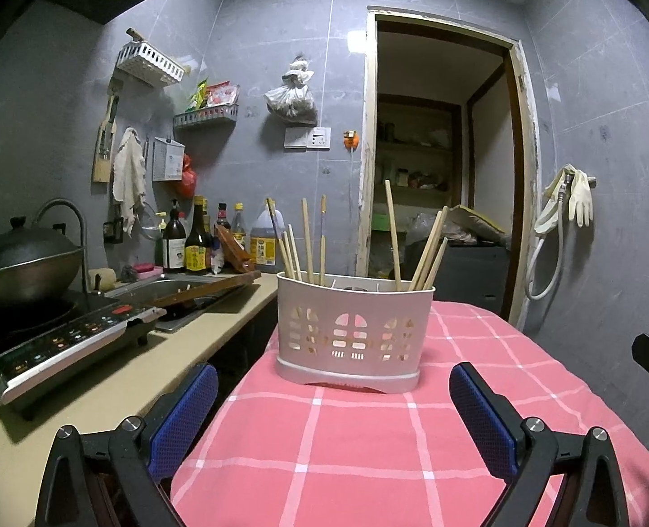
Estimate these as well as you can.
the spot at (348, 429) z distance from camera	9 inches
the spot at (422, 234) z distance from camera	59 inches
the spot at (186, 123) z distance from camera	36 inches
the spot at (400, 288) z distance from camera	13 inches
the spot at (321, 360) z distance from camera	12 inches
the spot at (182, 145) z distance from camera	36 inches
